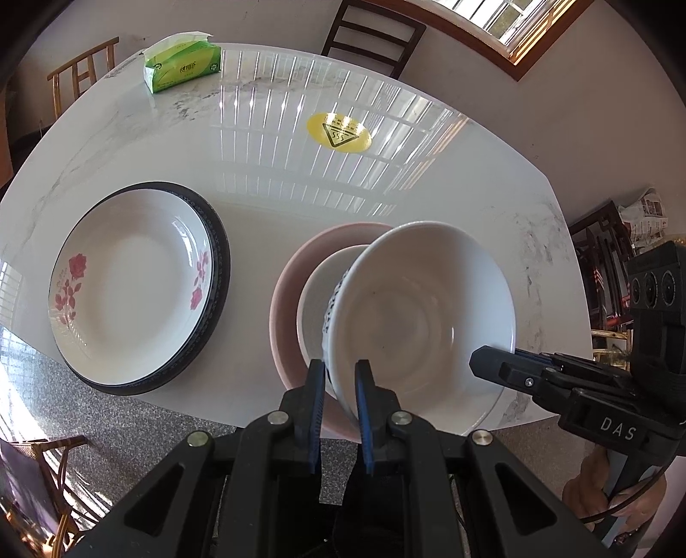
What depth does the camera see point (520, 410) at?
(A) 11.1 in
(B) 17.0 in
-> (A)
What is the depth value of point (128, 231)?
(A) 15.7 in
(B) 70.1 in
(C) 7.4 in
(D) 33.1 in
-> (C)
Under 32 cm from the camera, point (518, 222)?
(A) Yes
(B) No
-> (B)
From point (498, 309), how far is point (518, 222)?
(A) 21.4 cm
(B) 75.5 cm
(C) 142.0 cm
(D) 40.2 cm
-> (D)
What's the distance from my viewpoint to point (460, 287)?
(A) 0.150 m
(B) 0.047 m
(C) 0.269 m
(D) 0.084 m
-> (A)
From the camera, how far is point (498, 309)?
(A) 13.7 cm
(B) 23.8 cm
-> (A)
